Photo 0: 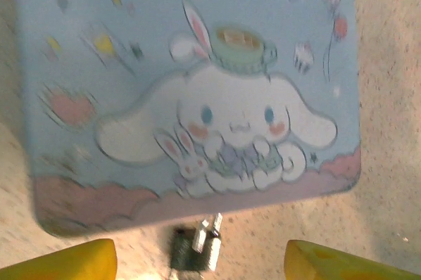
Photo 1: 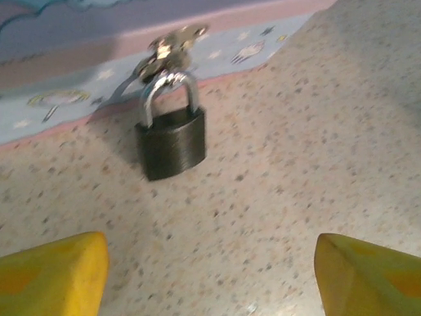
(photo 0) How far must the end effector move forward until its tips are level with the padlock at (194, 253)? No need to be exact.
7 centimetres or so.
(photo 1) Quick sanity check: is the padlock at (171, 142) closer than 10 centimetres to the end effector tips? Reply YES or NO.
YES.
